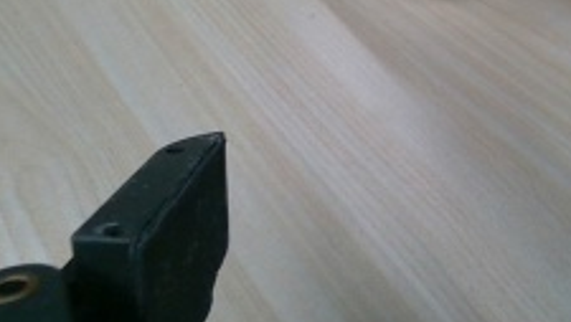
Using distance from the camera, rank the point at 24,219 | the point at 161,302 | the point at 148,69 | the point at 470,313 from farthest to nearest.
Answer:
the point at 148,69
the point at 24,219
the point at 470,313
the point at 161,302

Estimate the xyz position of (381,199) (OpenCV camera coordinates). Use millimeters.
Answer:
(27, 11, 153)

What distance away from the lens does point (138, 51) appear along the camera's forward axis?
191mm

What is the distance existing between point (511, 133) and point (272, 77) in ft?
0.25

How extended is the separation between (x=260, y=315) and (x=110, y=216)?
0.08 m

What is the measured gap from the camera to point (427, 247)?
5.71 inches

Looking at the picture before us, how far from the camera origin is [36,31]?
7.98 inches

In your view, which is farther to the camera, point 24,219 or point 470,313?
point 24,219

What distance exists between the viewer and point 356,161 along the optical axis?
0.525 ft

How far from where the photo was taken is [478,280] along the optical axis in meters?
0.14

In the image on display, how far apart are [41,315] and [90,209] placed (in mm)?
106

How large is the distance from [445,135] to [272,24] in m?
0.07

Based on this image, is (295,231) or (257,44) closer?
(295,231)

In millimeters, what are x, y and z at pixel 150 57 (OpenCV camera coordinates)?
(-44, -35, 190)

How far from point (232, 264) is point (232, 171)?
0.03m

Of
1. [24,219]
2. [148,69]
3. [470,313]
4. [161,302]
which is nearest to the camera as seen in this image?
[161,302]

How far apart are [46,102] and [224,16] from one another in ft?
0.21

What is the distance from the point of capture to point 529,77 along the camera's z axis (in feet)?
0.54

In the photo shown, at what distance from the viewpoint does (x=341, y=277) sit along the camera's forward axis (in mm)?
145

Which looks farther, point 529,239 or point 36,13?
point 36,13

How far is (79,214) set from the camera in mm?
165

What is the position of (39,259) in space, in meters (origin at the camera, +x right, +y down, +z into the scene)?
(-0.066, 0.027, 0.160)

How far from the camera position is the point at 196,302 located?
8.6cm
